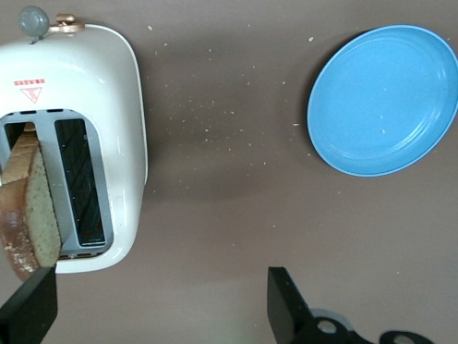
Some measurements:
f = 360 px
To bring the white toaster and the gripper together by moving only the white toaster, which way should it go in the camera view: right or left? Right
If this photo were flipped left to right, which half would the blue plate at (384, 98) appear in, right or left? Left
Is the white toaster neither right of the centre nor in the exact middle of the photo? Yes
